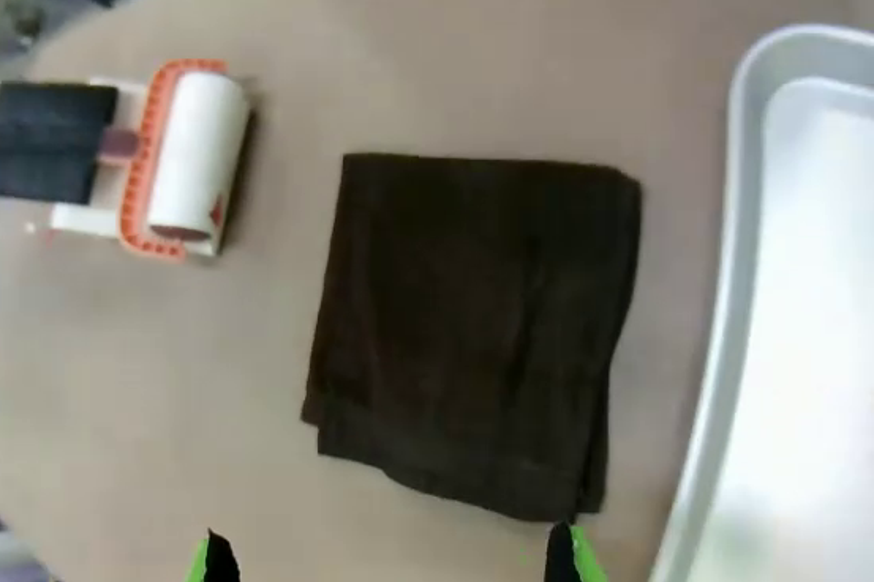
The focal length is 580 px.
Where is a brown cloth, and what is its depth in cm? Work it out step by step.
Position in the image: (479, 283)
Endpoints: (447, 497), (494, 160)
Apparent span = sqrt((494 - 447)^2 + (497 - 160)^2) = 340 px
Physical span ≈ 16.8 cm
Depth = focal length * physical span / apparent span = 580 * 16.8 / 340 = 28.7 cm
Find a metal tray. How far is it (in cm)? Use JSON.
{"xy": [767, 547], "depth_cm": 19.7}
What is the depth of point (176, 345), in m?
0.399
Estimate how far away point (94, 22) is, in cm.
52.7
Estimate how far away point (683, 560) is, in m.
0.204
